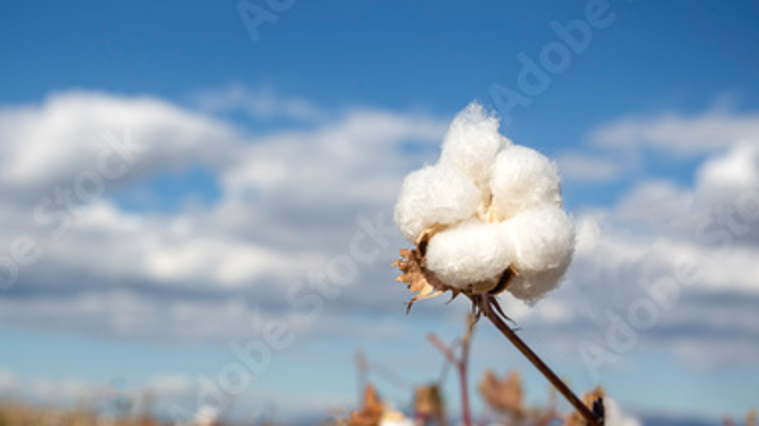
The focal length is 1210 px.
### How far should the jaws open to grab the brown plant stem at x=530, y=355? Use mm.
Approximately 3 mm.

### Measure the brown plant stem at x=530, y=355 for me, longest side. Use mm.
Approximately 64 mm.

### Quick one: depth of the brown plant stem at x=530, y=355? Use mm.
Approximately 444 mm.

